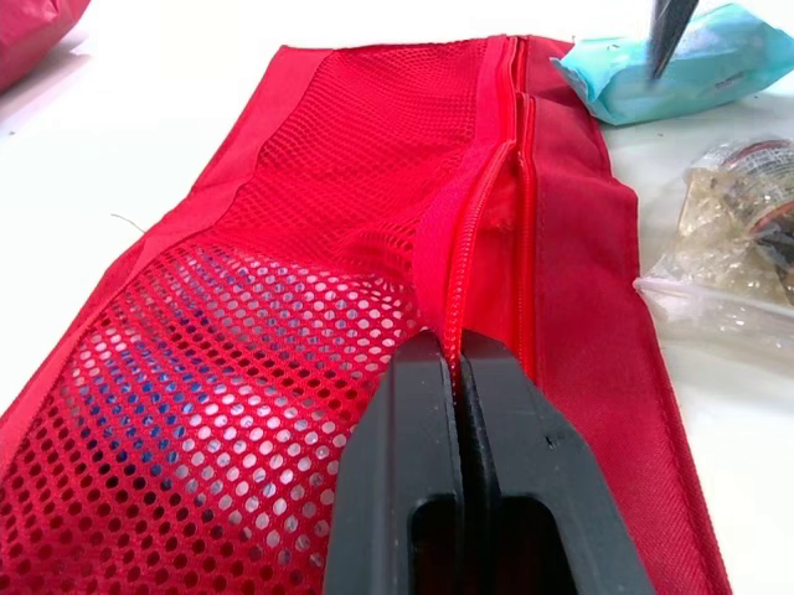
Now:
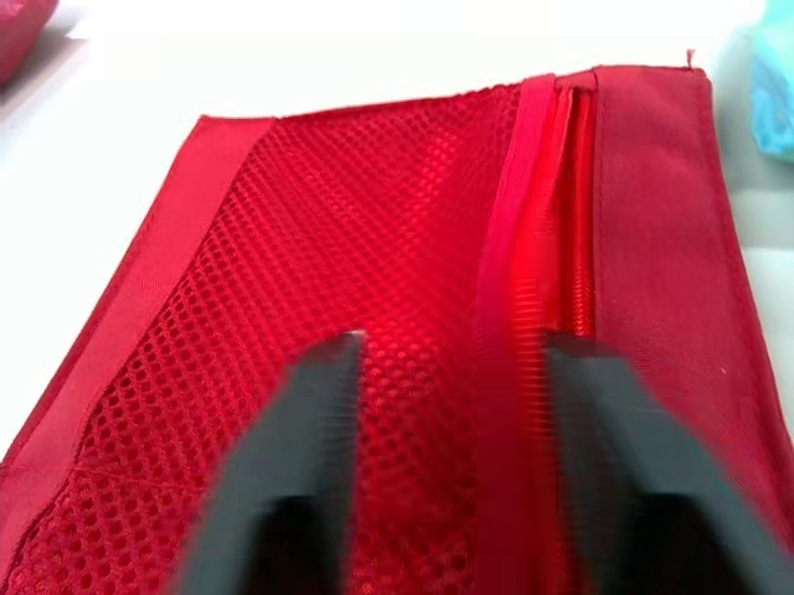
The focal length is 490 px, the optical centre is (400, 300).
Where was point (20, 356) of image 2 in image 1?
[129, 212]
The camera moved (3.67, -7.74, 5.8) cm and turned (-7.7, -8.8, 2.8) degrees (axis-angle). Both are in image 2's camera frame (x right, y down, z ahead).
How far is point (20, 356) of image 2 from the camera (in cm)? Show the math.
Match in image 1: (129, 212)
Lens distortion: small
Corrected for the turn = (129, 212) rotated by (7.7, 8.8, -2.8) degrees = (208, 162)
Shift in y = 162 - 356 = -194 px
Pixels from centre = 162 - 300 = -138 px
Depth = (focal length * move down - pixels from centre * move ahead) / shift = (490 * (-7.74) - (-138) * 5.8) / (-194) = (-3792.6 - (-800.4)) / (-194) = -2992.2 / (-194) = 15.4 cm
